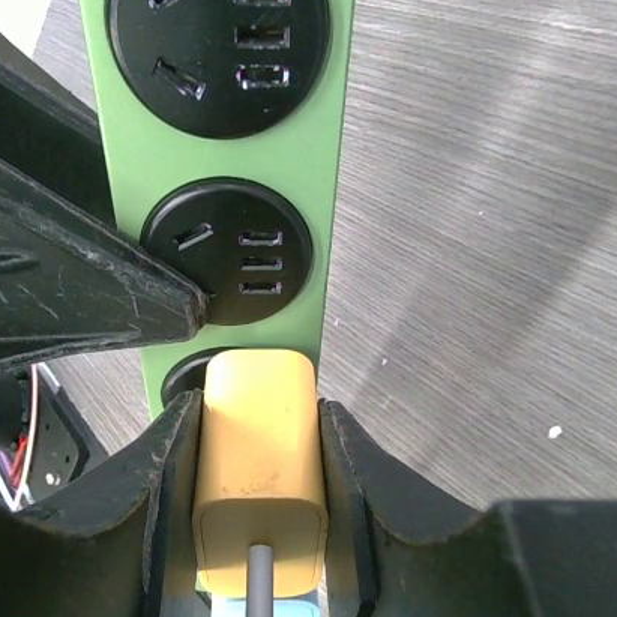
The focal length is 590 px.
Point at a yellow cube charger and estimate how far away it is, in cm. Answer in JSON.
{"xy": [261, 496], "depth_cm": 11.4}
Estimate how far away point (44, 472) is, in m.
0.452
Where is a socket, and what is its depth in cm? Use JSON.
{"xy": [228, 233], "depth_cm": 11.9}
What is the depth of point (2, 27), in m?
0.597
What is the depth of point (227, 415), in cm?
12.6
